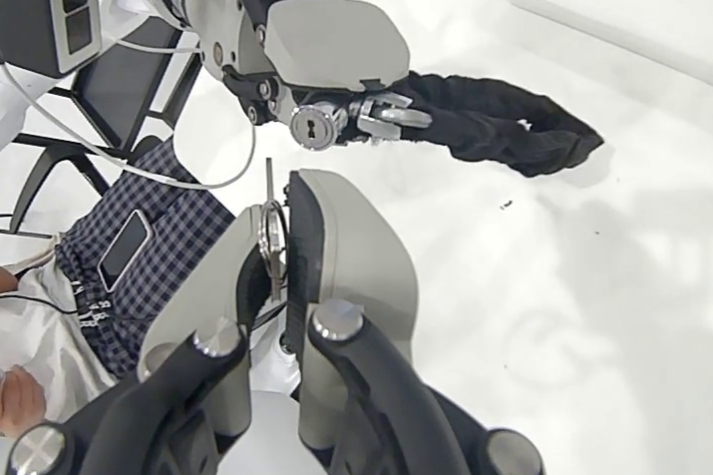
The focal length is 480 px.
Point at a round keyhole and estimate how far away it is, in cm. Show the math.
Position in the image: (309, 127)
Opposite edges: (295, 111), (329, 146)
Apparent span = sqrt((329 - 295)^2 + (146 - 111)^2) = 49 px
Actual span: about 1.8 cm
Depth = focal length * actual span / apparent span = 480 * 1.8 / 49 = 17.6 cm
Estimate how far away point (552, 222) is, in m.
0.428
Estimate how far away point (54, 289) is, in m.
0.884
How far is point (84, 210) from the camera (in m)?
2.093
